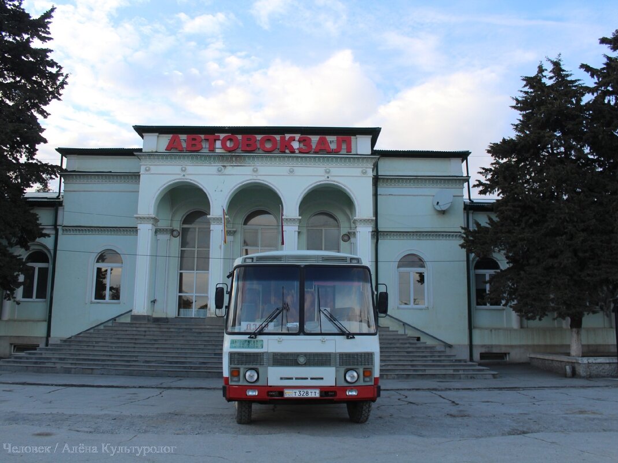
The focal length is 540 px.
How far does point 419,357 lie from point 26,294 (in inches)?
640

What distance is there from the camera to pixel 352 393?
799cm

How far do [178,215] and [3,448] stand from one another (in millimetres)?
16627

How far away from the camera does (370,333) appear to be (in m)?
8.34

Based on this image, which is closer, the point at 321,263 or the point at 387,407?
the point at 321,263

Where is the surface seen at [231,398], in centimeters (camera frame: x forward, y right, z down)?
(808, -117, 252)

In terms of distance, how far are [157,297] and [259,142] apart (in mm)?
7637

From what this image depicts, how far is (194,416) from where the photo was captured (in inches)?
377

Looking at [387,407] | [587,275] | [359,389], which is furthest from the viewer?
[587,275]

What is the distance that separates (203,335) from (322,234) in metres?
7.05

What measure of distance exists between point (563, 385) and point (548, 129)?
27.6 feet

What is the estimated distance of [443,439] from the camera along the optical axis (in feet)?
25.6

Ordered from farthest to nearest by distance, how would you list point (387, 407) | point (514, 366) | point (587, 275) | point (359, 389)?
1. point (514, 366)
2. point (587, 275)
3. point (387, 407)
4. point (359, 389)

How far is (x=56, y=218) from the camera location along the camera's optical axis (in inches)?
877

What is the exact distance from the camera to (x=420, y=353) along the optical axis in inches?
703

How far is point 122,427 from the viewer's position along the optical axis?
843 cm

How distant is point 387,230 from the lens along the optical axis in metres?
22.1

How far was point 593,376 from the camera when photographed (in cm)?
1656

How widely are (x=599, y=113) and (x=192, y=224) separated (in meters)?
16.0

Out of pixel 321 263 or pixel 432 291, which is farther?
pixel 432 291

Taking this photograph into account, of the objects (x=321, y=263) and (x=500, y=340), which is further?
(x=500, y=340)

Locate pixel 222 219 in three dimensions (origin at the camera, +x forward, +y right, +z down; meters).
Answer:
(20.70, -3.35, -0.48)

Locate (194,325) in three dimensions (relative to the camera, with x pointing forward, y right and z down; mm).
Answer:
(19546, -4180, 3444)
